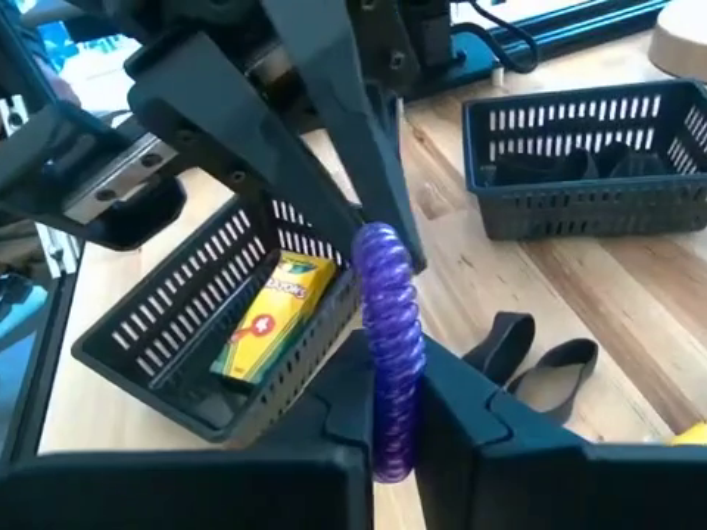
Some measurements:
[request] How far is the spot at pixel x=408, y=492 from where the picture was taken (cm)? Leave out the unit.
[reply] 21.9
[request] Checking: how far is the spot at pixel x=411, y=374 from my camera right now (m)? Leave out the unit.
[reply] 0.083
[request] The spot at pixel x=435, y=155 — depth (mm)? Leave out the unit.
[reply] 410
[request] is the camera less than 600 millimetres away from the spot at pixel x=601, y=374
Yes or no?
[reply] Yes
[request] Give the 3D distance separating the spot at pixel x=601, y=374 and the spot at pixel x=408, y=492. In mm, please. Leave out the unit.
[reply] 115
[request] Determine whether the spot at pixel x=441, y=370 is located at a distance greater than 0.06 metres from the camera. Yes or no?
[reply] Yes
